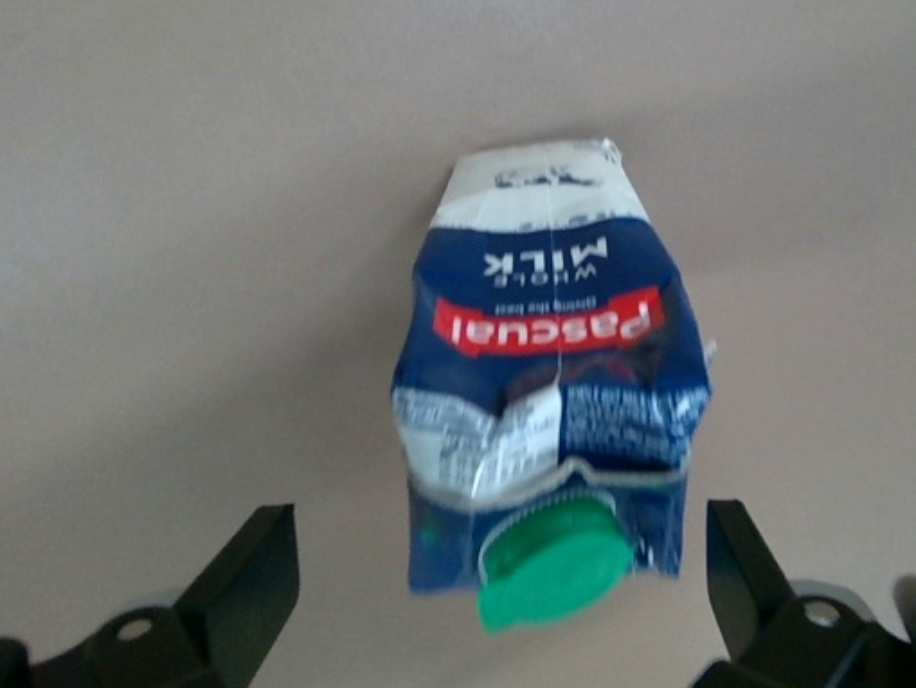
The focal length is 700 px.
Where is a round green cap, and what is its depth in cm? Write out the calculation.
Position in the image: (565, 553)
Edges: (480, 599), (620, 529)
Size in the image = sqrt((620 - 480)**2 + (599 - 529)**2) = 157 px
Real size ~ 3.2 cm
Distance from the camera = focal length * real size / size in the image = 700 * 3.2 / 157 = 14.3 cm
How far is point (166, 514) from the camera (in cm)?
36.1
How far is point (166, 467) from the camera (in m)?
0.354
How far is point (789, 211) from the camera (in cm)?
34.4
